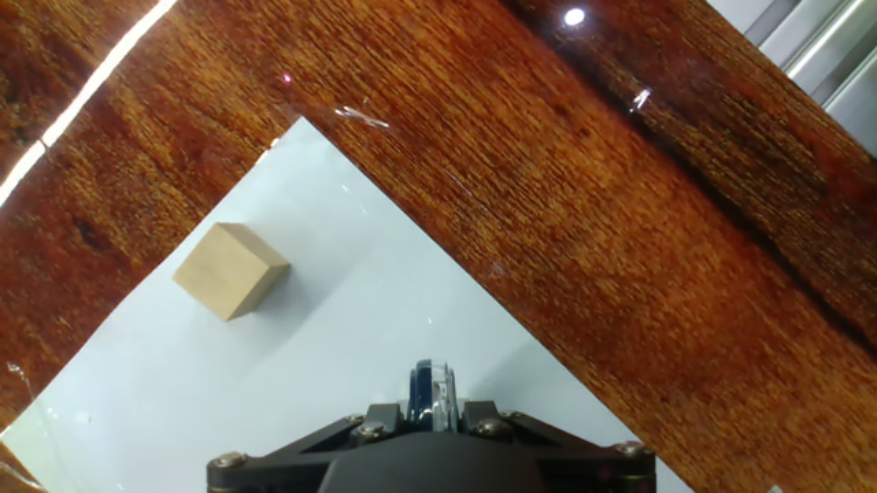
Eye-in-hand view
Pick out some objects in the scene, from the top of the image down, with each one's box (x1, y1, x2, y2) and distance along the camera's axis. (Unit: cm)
white paper sheet: [1, 121, 636, 493]; 29.1 cm
wooden cube: [173, 223, 289, 320]; 25.8 cm

